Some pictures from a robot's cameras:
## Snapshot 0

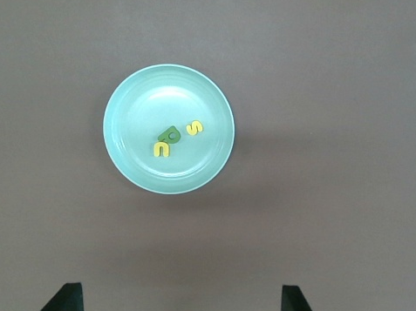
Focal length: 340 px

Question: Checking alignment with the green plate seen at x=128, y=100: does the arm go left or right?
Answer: left

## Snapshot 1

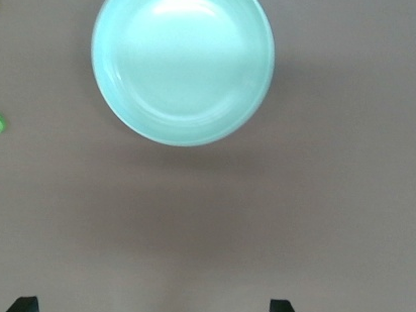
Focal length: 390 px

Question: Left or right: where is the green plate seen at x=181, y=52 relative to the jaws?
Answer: right

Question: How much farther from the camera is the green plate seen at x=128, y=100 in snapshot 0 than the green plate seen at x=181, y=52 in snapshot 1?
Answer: 0.069m

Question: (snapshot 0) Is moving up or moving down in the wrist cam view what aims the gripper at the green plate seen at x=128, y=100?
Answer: up

